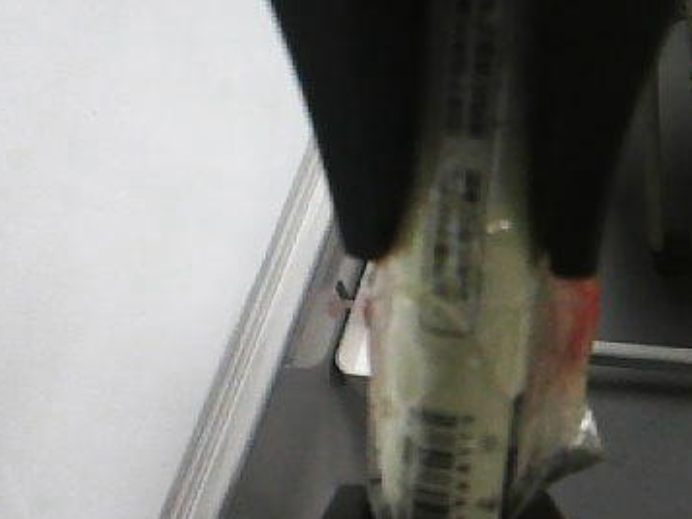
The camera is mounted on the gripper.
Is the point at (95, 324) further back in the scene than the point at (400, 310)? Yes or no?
Yes

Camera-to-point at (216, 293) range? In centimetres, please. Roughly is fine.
33

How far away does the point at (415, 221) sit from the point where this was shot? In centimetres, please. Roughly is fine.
9

